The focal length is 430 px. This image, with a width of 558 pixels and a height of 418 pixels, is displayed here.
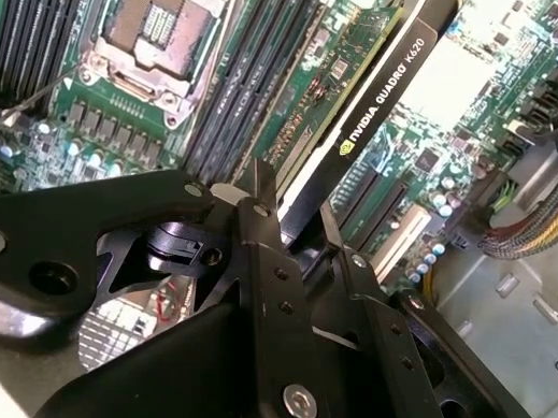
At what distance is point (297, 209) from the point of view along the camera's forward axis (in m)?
0.132

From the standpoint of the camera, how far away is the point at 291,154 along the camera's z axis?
142 millimetres

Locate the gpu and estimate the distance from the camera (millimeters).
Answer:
(371,117), 122 millimeters

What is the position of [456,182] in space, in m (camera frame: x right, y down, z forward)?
(0.115, -0.017, 0.278)

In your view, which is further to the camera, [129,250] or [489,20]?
[489,20]

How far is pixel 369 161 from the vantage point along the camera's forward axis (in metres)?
0.272

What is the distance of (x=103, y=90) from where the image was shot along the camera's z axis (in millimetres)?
255

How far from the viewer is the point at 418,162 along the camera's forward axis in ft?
0.893

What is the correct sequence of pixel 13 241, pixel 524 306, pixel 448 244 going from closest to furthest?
pixel 13 241, pixel 524 306, pixel 448 244

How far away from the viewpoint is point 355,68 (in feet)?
0.410

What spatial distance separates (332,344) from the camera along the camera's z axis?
3.50 inches

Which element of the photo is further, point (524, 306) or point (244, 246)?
point (524, 306)

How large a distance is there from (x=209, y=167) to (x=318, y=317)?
7.02 inches

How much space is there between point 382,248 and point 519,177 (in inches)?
3.71

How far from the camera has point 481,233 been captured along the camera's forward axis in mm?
222

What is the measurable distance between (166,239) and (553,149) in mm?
238

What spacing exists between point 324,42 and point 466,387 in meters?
0.202

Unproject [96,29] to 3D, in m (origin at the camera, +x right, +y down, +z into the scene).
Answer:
(-0.104, -0.102, 0.239)
